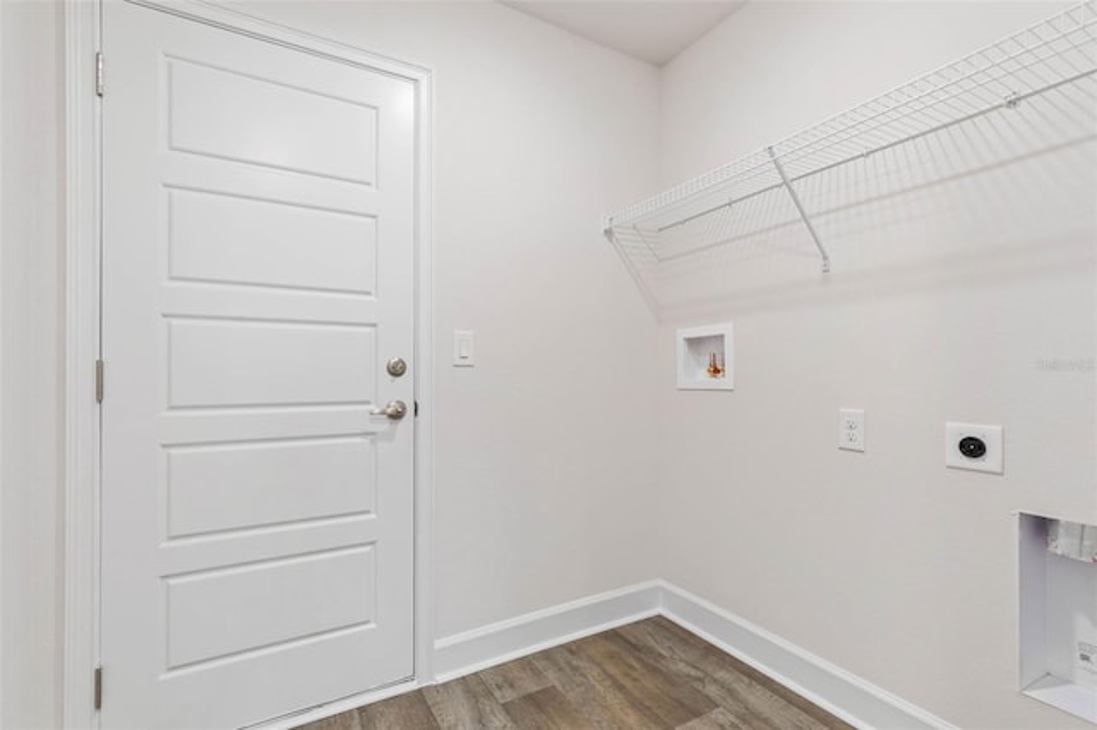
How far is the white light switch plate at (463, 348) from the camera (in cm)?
190.6
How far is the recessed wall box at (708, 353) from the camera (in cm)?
216.3
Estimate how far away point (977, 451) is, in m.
1.341
